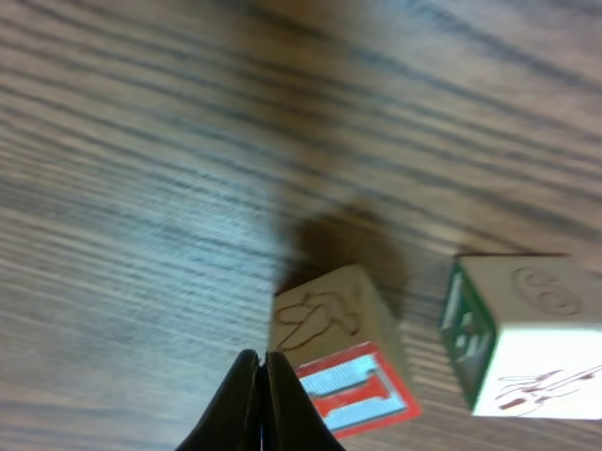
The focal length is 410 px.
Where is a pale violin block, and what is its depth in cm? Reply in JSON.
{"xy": [546, 343], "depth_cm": 8.7}
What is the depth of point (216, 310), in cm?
13.0
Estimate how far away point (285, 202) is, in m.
0.108
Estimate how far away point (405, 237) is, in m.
0.110
